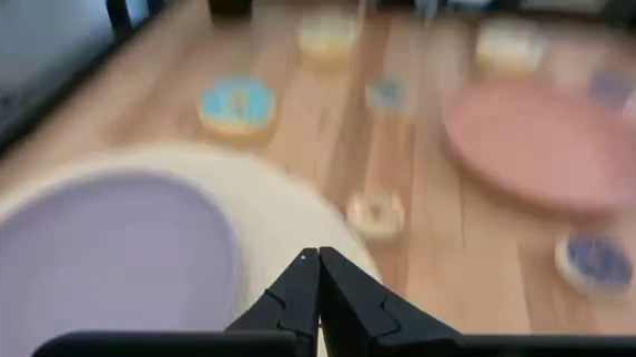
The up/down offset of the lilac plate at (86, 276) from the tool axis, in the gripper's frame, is 8.5 centimeters down.
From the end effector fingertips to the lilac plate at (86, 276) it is 22.3 centimeters.
